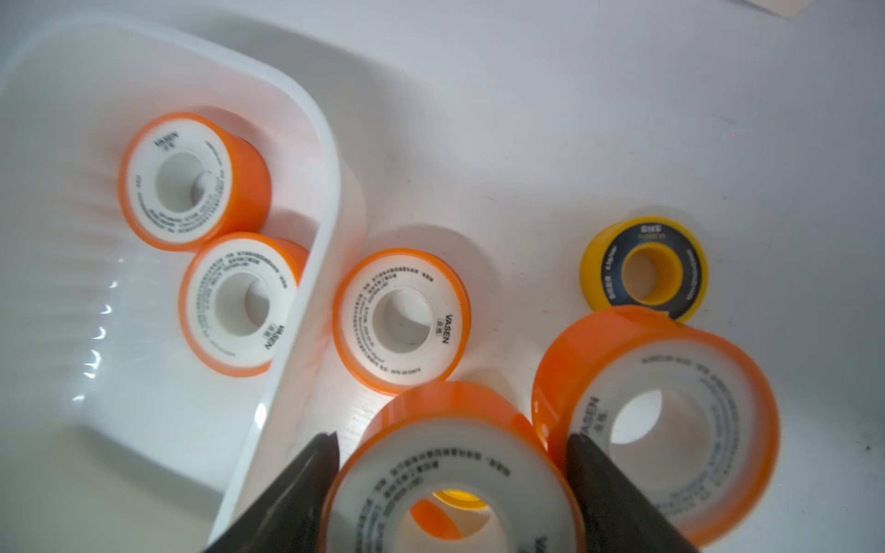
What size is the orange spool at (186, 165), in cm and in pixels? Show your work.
True span ≈ 6.5 cm
Endpoints: (169, 114), (211, 240)
Span in pixels = √((211 - 169)² + (240 - 114)²) = 133 px
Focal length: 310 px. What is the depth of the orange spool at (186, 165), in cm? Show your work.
Distance from the camera = focal length × true span / span in pixels = 310 × 6.5 / 133 = 15.2 cm
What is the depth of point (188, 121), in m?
0.157
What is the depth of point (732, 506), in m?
0.085
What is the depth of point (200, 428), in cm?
18.0
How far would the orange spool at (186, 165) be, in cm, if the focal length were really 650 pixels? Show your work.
Distance from the camera = focal length × true span / span in pixels = 650 × 6.5 / 133 = 31.8 cm
